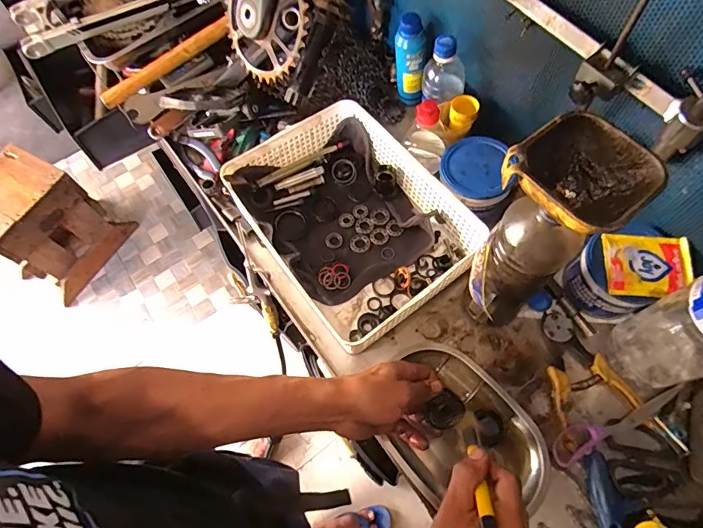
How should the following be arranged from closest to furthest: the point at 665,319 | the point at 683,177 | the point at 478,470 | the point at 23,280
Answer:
the point at 478,470 → the point at 683,177 → the point at 665,319 → the point at 23,280

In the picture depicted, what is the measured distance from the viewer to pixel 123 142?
1006 mm

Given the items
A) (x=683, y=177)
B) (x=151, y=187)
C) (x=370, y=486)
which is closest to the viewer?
(x=683, y=177)

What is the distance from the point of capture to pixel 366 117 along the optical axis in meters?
0.67

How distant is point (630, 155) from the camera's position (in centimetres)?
33.4

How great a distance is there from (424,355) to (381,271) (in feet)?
0.45

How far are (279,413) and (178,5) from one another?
28.47 inches

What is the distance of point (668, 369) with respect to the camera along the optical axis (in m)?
0.53

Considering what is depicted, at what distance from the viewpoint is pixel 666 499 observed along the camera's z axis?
48.8 centimetres

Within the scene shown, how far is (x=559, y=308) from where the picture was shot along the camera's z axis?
588mm

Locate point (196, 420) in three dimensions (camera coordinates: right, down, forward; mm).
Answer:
(-143, 145, 397)

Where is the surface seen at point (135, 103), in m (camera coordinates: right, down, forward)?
(-0.382, -0.284, 0.761)

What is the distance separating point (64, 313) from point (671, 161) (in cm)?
171.7

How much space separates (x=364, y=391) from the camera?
0.42m

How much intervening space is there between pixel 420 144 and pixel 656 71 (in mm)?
286

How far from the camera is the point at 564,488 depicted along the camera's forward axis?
512 mm

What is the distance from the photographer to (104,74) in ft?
3.01

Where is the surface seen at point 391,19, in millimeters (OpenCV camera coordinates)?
(65, -401, 706)

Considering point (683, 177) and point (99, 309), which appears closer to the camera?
point (683, 177)

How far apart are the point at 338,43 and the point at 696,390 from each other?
72.7 cm

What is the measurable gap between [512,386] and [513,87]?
404mm

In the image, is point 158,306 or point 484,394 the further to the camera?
point 158,306

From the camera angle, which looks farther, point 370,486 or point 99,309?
point 99,309
